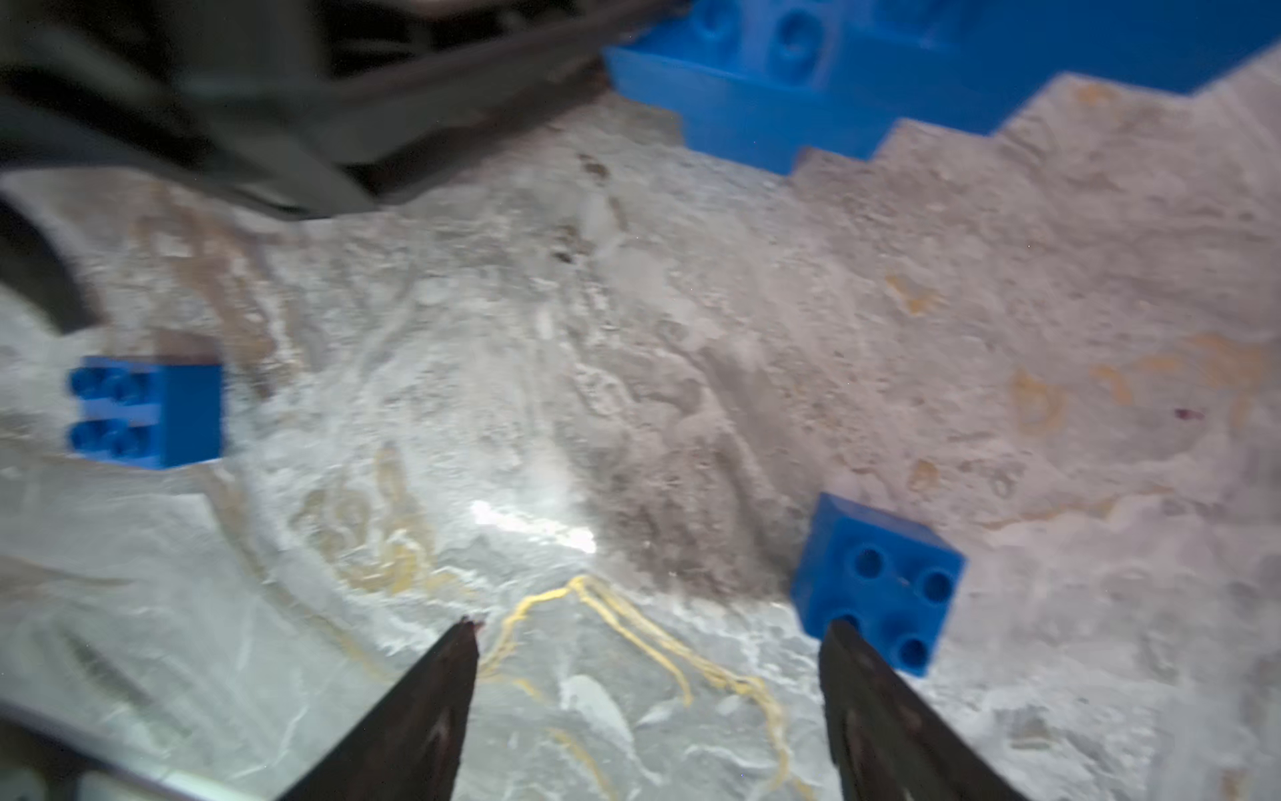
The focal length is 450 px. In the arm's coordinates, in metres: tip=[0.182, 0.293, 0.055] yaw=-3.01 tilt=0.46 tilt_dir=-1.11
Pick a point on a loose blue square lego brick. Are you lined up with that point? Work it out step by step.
Loose blue square lego brick: pixel (877, 574)
Going straight down, the gripper lands at: (667, 562)
Error right in the image ≈ 0.055 m
Error up in the image ≈ 0.009 m (as if seen from straight overhead; perspective puts the point's pixel below the landing spot)
Image right, in the arm's axes = (cos(yaw), sin(yaw)) = (cos(-3.01), sin(-3.01)) = (-0.991, -0.131)
Image up, in the arm's axes = (-sin(yaw), cos(yaw)) = (0.131, -0.991)
Move = error right × image right + error up × image up = 0.055 × (-0.991, -0.131) + 0.009 × (0.131, -0.991) = (-0.053, -0.016) m
Target = tip + move = (0.182, 0.293) + (-0.053, -0.016) = (0.129, 0.277) m
Distance to move = √((-0.053)² + (-0.016)²) = 0.055 m
Lined up (within 0.02 m)? 0.055 ≥ 0.02, so no
